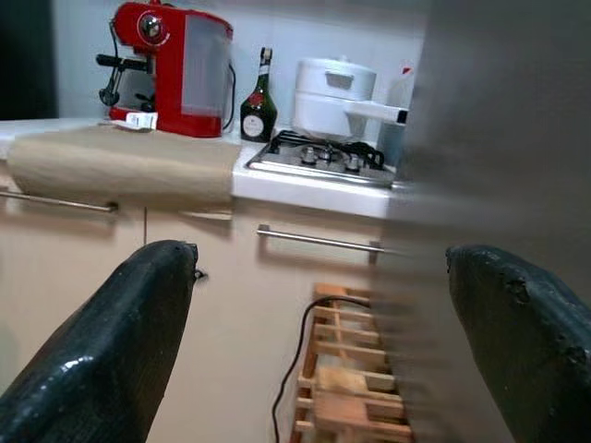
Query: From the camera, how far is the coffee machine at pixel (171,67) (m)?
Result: About 0.84 m
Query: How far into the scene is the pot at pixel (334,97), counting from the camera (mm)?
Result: About 819 mm
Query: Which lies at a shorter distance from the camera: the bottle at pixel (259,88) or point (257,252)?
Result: Point (257,252)
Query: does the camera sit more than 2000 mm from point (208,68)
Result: Nope
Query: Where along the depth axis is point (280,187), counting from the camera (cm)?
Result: About 56 cm
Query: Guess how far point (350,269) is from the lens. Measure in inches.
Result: About 23 in
